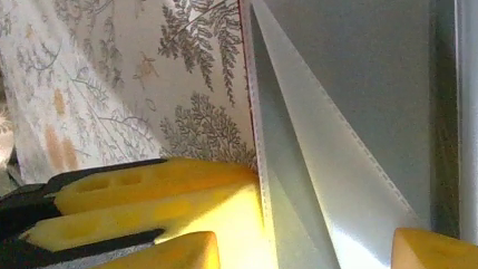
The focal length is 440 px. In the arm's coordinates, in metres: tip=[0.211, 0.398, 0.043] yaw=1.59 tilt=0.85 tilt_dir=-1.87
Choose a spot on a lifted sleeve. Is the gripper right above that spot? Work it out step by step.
Lifted sleeve: at (331, 154)
Going straight down, the gripper lands at: (360, 222)
Gap right in the picture: about -0.009 m
Gap up in the picture: about 0.015 m
Picture right, in the arm's axes = (cos(yaw), sin(yaw)) = (cos(1.59), sin(1.59)) = (-0.019, 1.000)
Picture up, in the arm's axes = (-sin(yaw), cos(yaw)) = (-1.000, -0.019)
Move = gap right * picture right + gap up * picture up = -0.009 * (-0.019, 1.000) + 0.015 * (-1.000, -0.019) = (-0.015, -0.009) m
Goal = tip + move = (0.211, 0.398) + (-0.015, -0.009) = (0.196, 0.389) m
Length of the move = sqrt((-0.015)^2 + (-0.009)^2) = 0.017 m
Lined up (within 0.02 m)? 0.017 < 0.02, so yes
